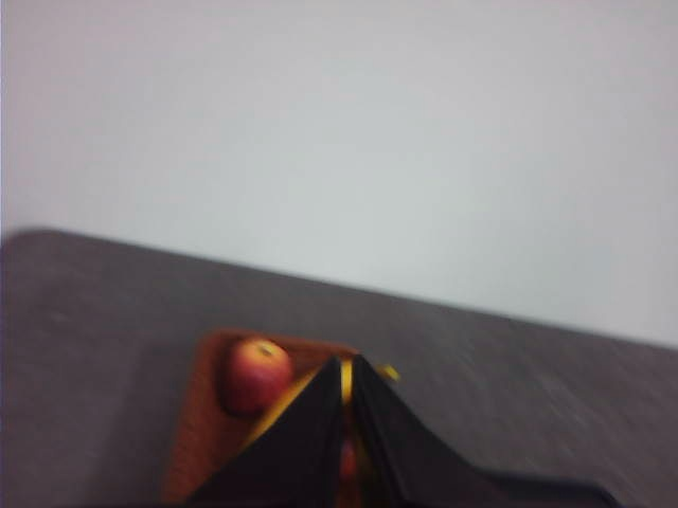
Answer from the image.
Alignment check: must the round red apple move left or right in the picture to be in line with the fixed gripper? Format: JSON
Answer: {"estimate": "right"}
Would moving the woven brown wicker basket at x=195, y=422 left or right bring it to the horizontal centre of the image? Format: JSON
Answer: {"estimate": "right"}
Hey, if I want the gripper to keep clear of the round red apple, should it head down or up in the picture? Format: JSON
Answer: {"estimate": "up"}
